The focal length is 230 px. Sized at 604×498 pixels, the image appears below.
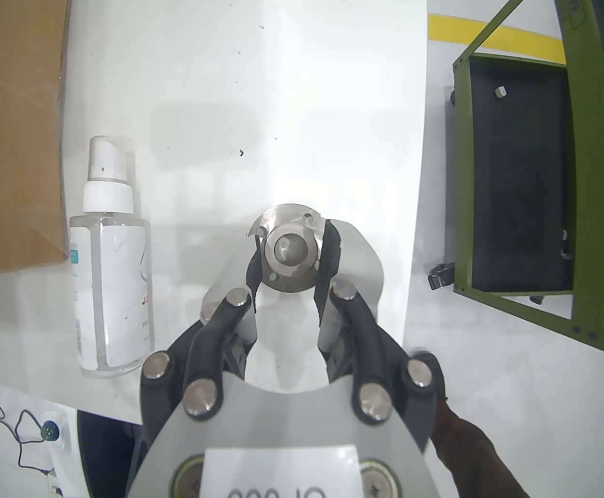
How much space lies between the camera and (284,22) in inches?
7.02

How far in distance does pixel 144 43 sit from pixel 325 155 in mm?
192

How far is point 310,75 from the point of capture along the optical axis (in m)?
0.180

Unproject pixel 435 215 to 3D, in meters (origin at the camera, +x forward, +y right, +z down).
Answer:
(0.762, 0.441, -0.110)

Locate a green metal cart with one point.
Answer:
(522, 179)

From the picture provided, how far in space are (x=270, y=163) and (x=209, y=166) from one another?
0.051 meters

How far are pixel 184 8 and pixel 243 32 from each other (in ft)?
0.202

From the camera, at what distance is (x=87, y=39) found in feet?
0.584

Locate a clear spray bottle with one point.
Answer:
(109, 265)

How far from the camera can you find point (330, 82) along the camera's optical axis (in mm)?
179

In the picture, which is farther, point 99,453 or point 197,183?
point 99,453

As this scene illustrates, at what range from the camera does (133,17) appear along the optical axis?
0.585ft

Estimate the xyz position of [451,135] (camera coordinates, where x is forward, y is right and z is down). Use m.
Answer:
(0.744, 0.499, -0.380)

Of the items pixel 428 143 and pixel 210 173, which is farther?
pixel 428 143

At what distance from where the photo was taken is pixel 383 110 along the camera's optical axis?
17.9cm

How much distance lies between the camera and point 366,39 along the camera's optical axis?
0.178m

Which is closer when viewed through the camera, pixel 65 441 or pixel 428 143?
pixel 65 441

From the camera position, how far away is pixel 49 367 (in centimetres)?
20.0
